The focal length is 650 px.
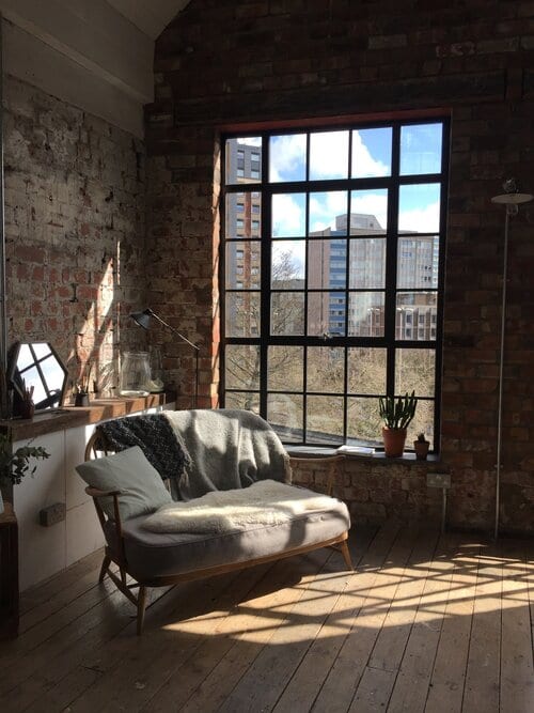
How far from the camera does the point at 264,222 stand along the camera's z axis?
204 inches

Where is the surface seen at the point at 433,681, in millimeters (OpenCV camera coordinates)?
(717, 1401, 2785)

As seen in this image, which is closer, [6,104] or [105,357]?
[6,104]

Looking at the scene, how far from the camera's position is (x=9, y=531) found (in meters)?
3.15

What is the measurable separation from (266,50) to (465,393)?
2.94 meters

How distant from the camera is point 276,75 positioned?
485 centimetres

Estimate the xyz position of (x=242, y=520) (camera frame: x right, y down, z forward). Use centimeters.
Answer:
(-13, 89, 352)

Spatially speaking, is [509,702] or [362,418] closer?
[509,702]

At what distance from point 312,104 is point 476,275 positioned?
1741 millimetres

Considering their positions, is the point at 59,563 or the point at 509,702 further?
the point at 59,563

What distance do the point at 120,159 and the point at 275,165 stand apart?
1203 mm

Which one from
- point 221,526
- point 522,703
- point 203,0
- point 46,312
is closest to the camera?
point 522,703

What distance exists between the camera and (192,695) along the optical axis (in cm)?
268

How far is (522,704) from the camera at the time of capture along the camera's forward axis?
8.61 feet

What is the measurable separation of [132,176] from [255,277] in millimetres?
1246

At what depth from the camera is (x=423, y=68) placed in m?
4.55

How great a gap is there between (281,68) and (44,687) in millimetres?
4257

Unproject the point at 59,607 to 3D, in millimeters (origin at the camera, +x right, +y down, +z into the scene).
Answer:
(-1112, 1343, 3455)

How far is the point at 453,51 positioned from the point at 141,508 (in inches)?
145

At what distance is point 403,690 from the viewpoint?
2721mm

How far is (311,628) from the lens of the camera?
325cm

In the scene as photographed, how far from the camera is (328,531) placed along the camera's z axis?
12.5 feet

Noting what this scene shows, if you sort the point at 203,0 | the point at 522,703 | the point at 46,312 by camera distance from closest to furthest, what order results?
the point at 522,703, the point at 46,312, the point at 203,0
